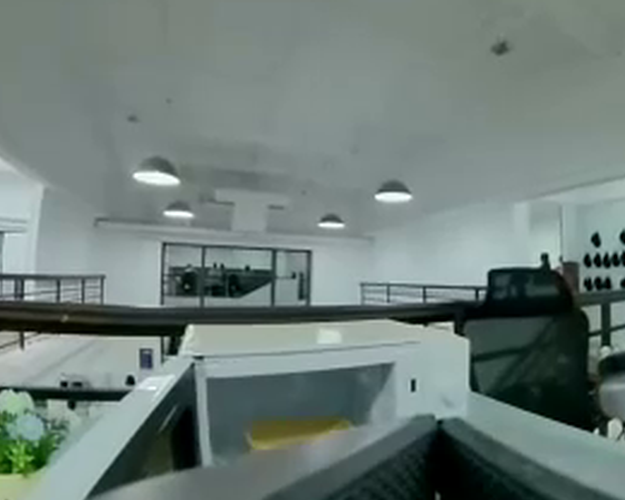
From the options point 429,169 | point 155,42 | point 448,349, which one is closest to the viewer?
point 448,349

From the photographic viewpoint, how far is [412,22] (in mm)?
3064

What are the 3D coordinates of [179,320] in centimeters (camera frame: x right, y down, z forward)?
(-35.3, 18.3, 98.7)

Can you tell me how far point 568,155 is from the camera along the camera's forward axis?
335.1 cm

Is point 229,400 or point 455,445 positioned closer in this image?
point 455,445

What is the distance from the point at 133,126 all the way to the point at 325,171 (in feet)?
10.497

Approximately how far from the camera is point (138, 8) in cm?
302.6

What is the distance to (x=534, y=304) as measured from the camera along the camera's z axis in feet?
3.402

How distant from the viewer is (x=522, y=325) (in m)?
1.029

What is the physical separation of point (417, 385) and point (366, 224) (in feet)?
19.406

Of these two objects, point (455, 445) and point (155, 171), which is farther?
point (155, 171)

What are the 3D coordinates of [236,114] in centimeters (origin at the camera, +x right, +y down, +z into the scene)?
(-108.5, -181.1, 496.2)

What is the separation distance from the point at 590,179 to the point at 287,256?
4859 millimetres

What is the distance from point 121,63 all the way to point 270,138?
7.786ft

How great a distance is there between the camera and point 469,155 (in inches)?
185.28

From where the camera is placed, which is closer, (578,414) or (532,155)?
(578,414)

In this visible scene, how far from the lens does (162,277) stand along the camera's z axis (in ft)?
21.847

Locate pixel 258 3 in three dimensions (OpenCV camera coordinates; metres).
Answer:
(-0.618, -2.197, 3.044)

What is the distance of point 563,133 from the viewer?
335.8cm

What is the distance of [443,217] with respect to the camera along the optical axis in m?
5.538

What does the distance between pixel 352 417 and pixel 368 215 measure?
5.854m

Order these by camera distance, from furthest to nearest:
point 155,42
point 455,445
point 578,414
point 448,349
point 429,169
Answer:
point 429,169 → point 155,42 → point 578,414 → point 448,349 → point 455,445

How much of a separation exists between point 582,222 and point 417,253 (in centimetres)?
278.4
